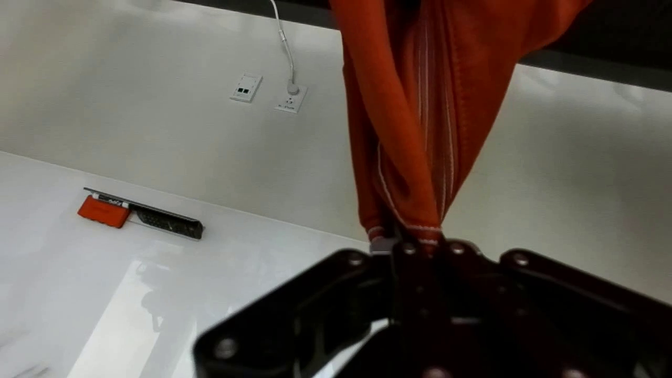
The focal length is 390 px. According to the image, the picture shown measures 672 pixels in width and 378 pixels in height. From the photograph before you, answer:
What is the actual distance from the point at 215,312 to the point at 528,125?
1.006 m

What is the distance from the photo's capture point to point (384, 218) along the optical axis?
0.154 meters

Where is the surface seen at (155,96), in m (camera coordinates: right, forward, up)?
(-0.569, 1.194, 0.293)

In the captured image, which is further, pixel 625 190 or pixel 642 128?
pixel 642 128

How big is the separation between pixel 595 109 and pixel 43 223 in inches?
62.37

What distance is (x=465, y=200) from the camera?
1.015 m

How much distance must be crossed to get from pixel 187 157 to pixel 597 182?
112.9cm

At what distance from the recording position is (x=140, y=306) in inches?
33.93

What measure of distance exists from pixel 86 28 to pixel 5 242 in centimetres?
81.6

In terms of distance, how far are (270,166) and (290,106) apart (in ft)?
0.748

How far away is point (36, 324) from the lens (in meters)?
0.840

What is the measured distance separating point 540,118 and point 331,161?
656 mm

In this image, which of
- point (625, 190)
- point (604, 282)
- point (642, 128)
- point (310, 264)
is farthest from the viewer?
point (642, 128)

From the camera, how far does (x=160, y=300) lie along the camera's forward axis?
2.856 feet

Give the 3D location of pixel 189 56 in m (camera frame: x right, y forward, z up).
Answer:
(-0.503, 1.290, 0.450)

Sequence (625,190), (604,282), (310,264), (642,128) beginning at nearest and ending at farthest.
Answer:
1. (604,282)
2. (310,264)
3. (625,190)
4. (642,128)

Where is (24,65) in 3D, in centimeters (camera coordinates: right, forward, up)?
(-102.2, 125.4, 40.6)

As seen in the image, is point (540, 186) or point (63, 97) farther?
point (63, 97)

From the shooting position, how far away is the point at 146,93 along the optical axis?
119.9 centimetres

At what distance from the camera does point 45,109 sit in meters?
1.160

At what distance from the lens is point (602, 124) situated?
116.5 centimetres

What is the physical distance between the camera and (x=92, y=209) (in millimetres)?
954

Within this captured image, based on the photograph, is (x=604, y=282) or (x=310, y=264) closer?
(x=604, y=282)
